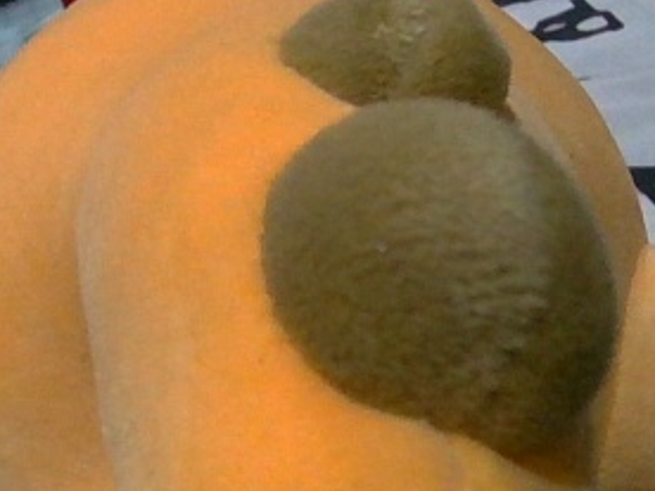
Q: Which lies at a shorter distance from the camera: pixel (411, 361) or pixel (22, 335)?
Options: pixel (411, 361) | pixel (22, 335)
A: pixel (411, 361)
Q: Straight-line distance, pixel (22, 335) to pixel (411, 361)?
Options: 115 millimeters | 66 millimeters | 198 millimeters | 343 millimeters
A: 66 millimeters
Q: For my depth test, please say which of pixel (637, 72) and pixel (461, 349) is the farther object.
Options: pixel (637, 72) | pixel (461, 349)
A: pixel (637, 72)
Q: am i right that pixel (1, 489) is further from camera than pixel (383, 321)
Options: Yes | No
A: Yes
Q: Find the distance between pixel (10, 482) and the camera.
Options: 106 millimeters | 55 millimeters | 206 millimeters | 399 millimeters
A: 106 millimeters
